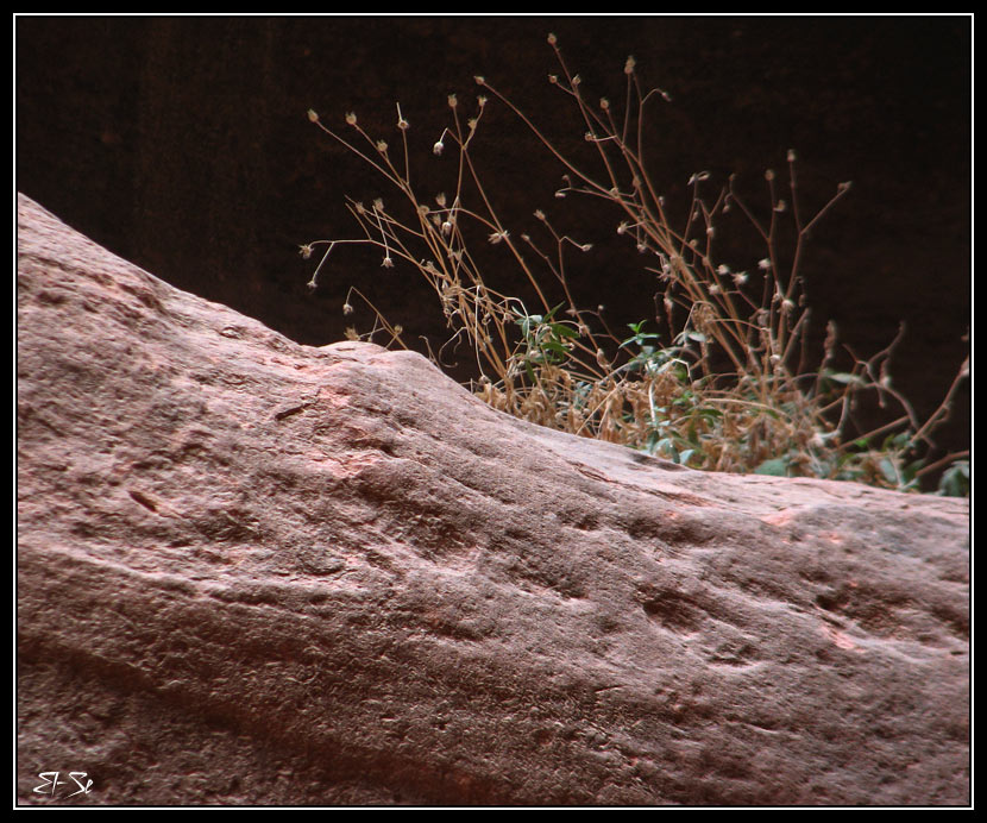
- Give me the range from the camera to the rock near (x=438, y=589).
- Its depth is about 158.3 cm.
